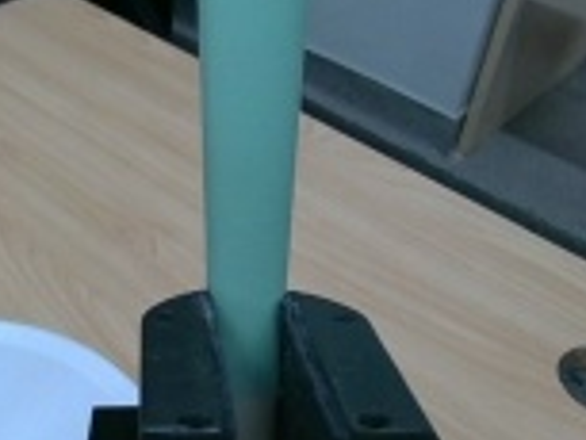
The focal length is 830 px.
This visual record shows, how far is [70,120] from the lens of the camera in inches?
22.69

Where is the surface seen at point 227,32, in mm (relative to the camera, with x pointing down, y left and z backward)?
(-18, 7, -84)

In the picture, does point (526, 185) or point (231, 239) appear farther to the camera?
point (526, 185)

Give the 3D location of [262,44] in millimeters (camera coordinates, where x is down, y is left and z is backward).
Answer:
(-17, 3, -84)

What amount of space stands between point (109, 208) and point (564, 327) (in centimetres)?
27.3

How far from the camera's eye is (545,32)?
1.67 meters

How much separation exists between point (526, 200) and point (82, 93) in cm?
110.9

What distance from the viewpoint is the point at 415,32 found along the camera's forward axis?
1.59 m

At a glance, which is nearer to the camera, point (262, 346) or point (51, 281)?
point (262, 346)

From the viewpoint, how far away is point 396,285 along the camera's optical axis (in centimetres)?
49.0

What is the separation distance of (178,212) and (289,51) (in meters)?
0.44

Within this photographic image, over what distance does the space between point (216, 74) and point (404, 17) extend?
1.56 metres

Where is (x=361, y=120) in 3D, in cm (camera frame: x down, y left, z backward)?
(-19.3, -12.8, -170.9)

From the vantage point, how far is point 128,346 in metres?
0.42

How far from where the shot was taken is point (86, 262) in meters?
0.47

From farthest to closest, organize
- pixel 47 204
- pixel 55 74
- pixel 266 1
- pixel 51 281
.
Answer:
pixel 55 74 → pixel 47 204 → pixel 51 281 → pixel 266 1

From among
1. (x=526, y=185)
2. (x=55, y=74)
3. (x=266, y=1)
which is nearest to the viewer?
(x=266, y=1)

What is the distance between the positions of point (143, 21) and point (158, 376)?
1586 millimetres

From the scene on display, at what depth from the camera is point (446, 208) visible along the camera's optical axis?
551 mm

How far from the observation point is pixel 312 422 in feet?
0.28

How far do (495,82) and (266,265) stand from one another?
61.19 inches

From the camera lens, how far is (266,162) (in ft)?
0.29
